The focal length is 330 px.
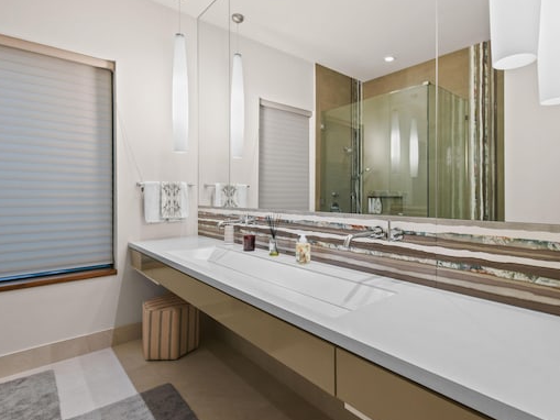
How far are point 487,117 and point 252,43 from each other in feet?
5.47

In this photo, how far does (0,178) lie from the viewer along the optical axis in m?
2.02

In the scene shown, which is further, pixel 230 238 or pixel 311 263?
pixel 230 238

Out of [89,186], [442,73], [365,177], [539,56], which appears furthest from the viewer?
[89,186]

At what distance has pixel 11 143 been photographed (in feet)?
6.71

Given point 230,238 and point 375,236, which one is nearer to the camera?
point 375,236

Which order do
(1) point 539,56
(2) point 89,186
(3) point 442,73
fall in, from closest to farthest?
(1) point 539,56 < (3) point 442,73 < (2) point 89,186

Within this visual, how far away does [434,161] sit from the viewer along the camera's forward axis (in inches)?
48.7

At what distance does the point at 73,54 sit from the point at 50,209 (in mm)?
1000

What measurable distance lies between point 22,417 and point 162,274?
35.4 inches

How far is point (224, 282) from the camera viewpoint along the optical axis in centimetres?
129

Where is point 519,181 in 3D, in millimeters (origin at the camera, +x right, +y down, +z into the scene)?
(757, -89, 985)

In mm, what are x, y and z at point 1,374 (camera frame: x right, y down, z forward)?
(-1618, 961, 2072)

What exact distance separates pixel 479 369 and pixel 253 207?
69.6 inches

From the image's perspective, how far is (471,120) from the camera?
111 cm

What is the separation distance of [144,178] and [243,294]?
5.38 feet

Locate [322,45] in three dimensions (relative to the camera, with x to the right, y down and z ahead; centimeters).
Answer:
(23, -87, 171)

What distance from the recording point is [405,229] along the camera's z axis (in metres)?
1.30

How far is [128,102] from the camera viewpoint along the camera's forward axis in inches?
94.0

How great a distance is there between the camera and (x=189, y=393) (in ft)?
6.25

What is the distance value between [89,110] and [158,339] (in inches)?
62.7

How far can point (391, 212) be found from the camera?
1.39 metres

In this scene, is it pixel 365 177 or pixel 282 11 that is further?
pixel 282 11
